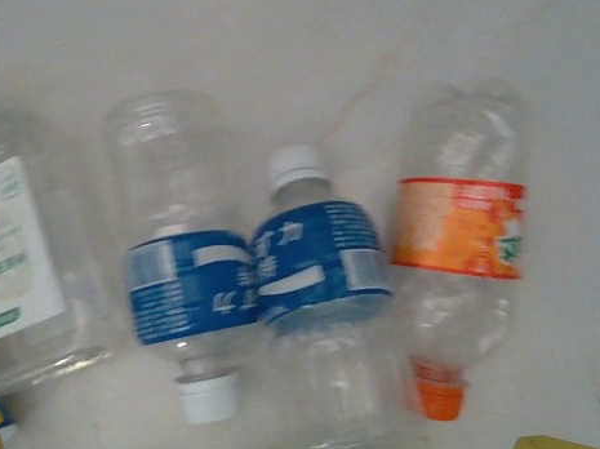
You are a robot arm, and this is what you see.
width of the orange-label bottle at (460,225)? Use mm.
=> 52 mm
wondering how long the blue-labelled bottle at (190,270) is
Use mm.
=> 159 mm
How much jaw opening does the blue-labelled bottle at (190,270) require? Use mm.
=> 59 mm
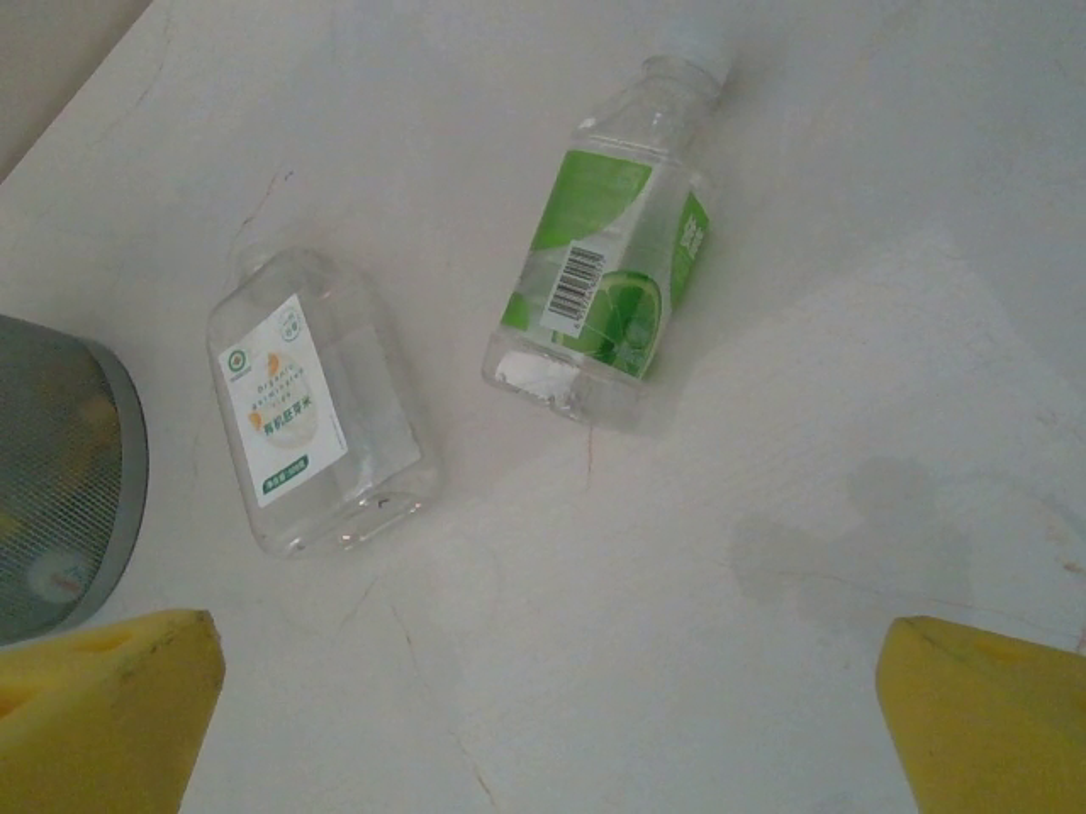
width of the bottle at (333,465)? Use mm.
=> 91 mm
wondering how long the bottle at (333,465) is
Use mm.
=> 145 mm
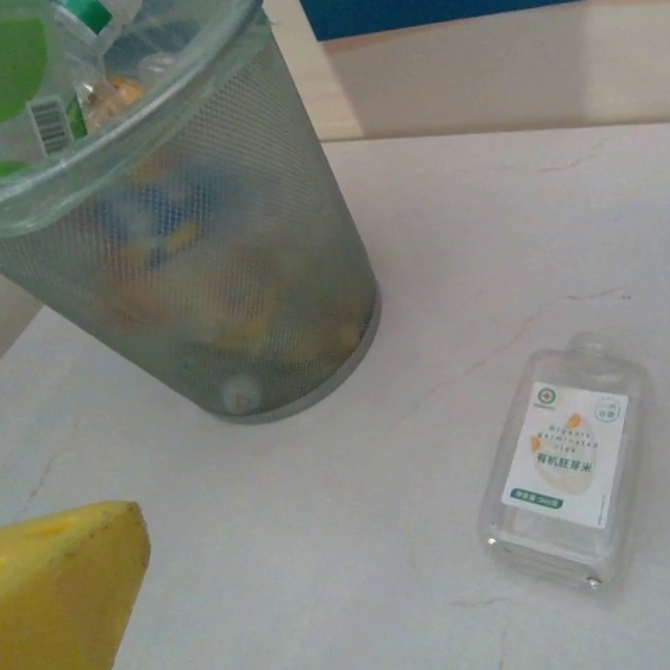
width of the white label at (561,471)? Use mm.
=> 59 mm
